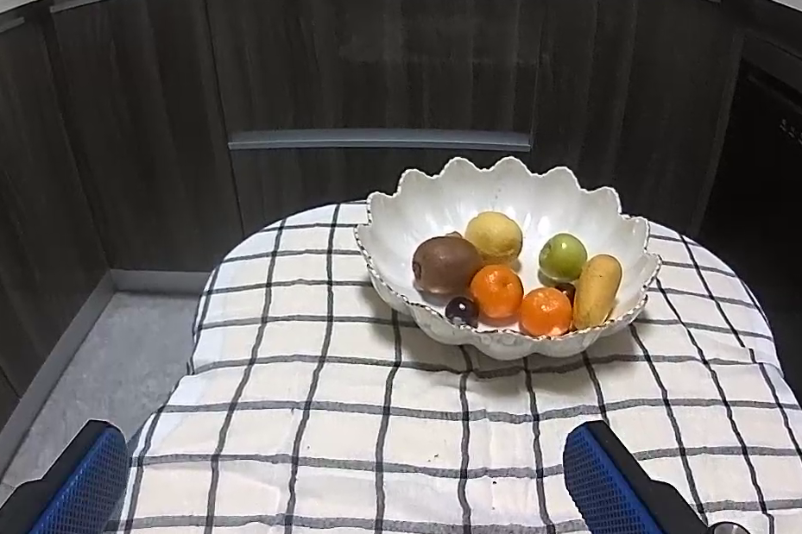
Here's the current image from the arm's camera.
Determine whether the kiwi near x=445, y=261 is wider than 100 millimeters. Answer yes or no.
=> No.
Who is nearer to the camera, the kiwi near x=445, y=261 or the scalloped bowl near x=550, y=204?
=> Closer: the kiwi
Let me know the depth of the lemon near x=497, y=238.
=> Somewhere near 48.8 centimeters.
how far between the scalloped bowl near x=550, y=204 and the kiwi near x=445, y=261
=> Just about 18.0 centimeters.
